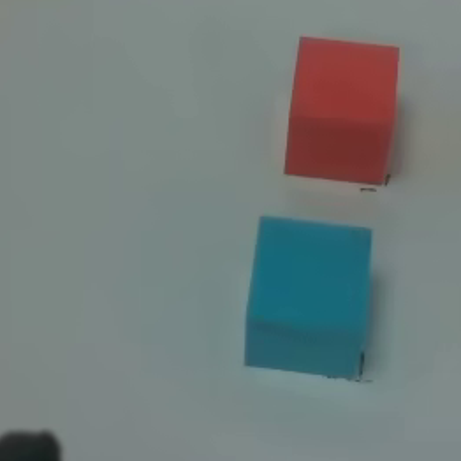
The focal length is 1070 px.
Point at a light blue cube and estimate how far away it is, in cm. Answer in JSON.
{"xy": [307, 291], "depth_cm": 36.9}
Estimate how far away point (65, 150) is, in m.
0.448
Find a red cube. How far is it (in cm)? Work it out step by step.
Position in the image: (342, 104)
Edges: (335, 179), (351, 43)
Size in the image = √((351 − 335)² + (179 − 43)²) = 137 px
Actual size ≈ 5.5 cm
Depth = focal length × actual size / size in the image = 1070 × 5.5 / 137 = 43.0 cm
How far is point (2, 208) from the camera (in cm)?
43.1
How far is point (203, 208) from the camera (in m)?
0.433
